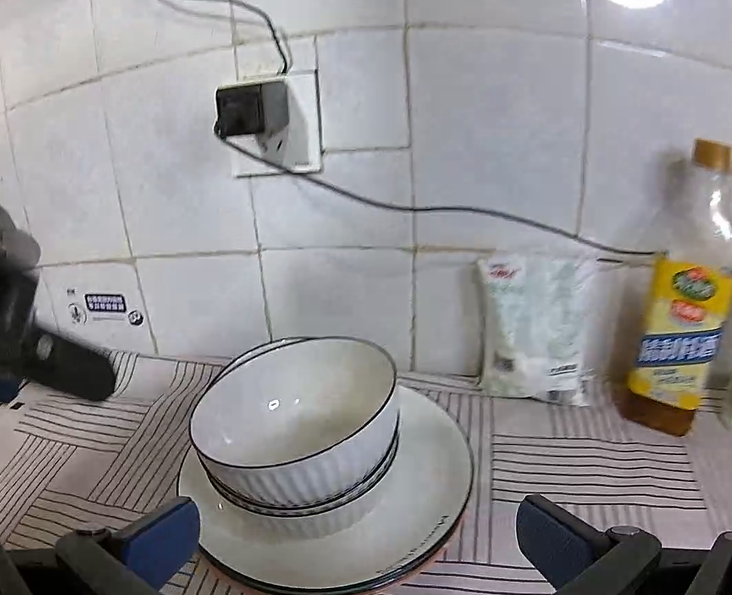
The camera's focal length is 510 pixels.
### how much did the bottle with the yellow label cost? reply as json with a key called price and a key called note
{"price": null, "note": "can't tell the cost from a photo"}

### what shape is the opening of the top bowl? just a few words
round, like a circle

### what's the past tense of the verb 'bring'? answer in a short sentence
the past tense of 'bring' is 'brought'.

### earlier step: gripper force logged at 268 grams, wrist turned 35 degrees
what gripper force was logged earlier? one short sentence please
the gripper force was logged at 268 grams.

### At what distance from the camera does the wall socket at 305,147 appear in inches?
Its depth is about 17.4 inches.

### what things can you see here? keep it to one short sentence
there are stacked bowls on plates, a bottle, a white and green packet, and a plug in a wall socket with a cable.

